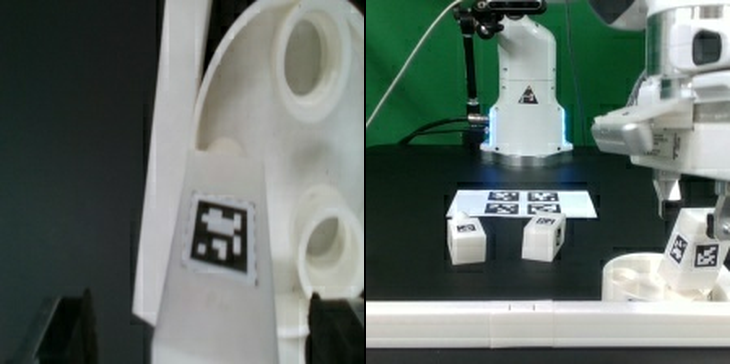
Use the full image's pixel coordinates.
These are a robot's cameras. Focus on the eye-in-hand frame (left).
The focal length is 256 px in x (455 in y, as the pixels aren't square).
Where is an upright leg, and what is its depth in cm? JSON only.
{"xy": [187, 179], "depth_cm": 11.8}
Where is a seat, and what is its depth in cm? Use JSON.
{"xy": [325, 146], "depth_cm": 14.7}
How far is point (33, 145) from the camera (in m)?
0.185
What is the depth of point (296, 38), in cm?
14.1
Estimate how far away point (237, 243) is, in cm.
9.7
